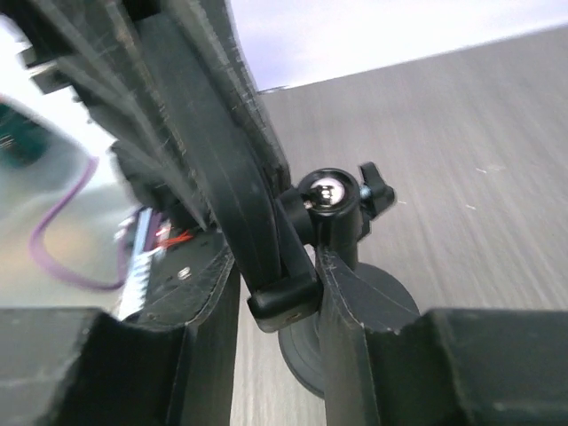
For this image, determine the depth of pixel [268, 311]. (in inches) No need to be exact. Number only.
4
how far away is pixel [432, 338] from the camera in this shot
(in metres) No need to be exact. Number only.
0.04
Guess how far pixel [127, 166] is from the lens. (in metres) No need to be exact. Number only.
0.34
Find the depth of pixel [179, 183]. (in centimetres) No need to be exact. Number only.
10
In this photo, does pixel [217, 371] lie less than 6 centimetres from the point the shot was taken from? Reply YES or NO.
NO
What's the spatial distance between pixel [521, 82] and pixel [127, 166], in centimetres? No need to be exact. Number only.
52
